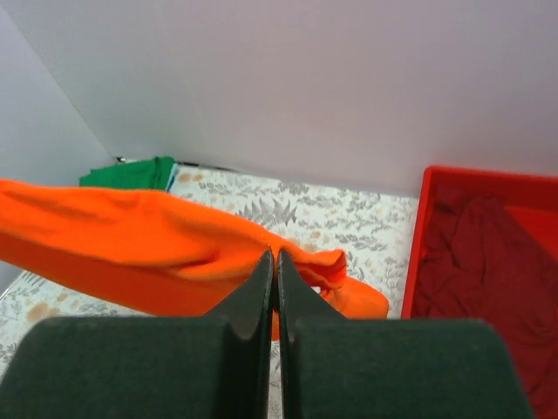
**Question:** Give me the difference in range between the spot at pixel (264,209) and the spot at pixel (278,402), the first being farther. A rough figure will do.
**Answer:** The gap is 73 cm.

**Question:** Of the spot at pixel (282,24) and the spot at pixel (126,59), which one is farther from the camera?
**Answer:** The spot at pixel (126,59) is deeper.

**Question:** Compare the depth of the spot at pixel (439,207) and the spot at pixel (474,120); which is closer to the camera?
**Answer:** The spot at pixel (474,120) sits closer.

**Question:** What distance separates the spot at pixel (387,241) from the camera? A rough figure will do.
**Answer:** Roughly 68 cm from the viewpoint.

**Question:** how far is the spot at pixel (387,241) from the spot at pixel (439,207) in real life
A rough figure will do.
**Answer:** ~12 cm

